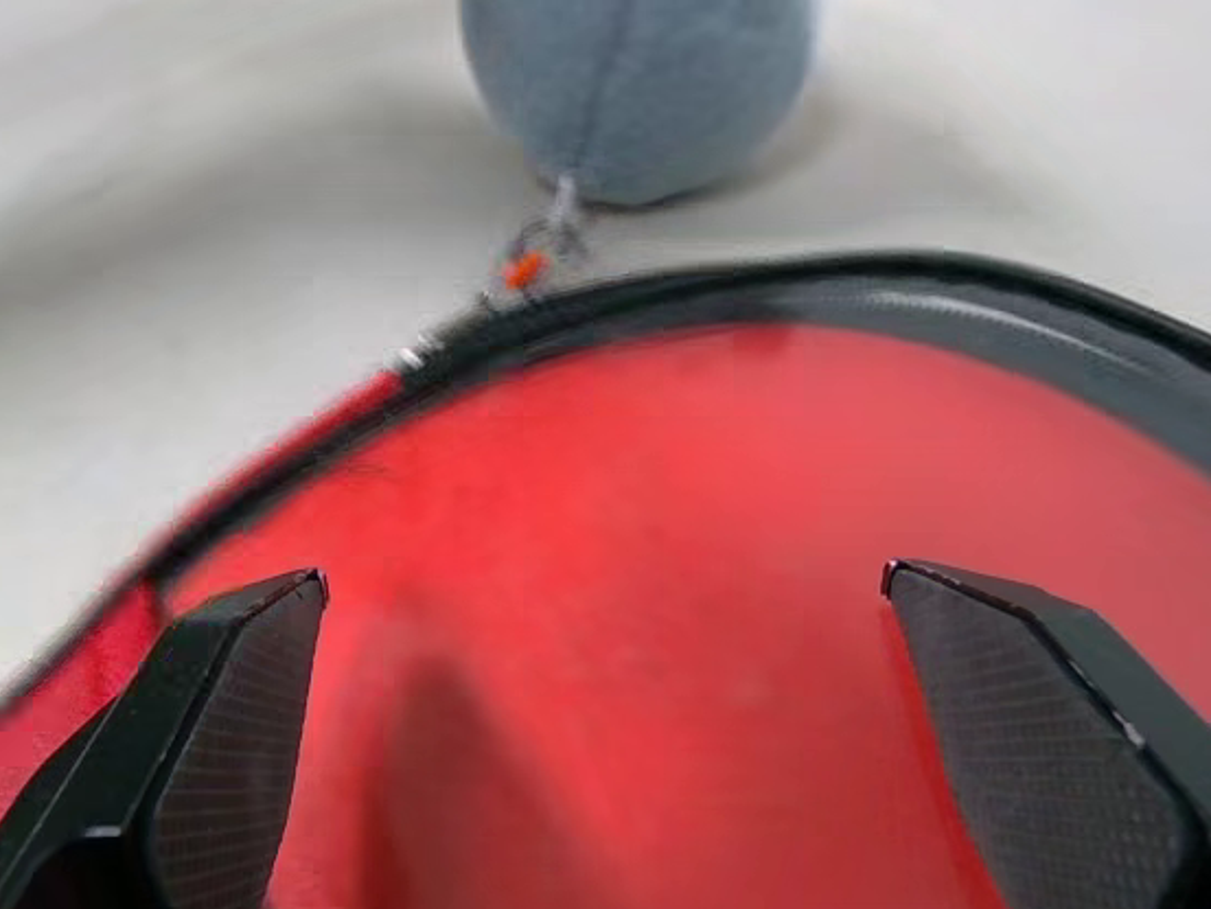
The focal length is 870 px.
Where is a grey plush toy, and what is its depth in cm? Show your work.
Position in the image: (638, 95)
Endpoints: (487, 100), (793, 100)
Size in the image = 793 - 487 = 306 px
True size ~ 6.0 cm
Distance = focal length * true size / size in the image = 870 * 6.0 / 306 = 17.1 cm
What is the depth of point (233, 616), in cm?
7.9
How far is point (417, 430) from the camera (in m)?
0.142
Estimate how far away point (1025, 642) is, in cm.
7.5
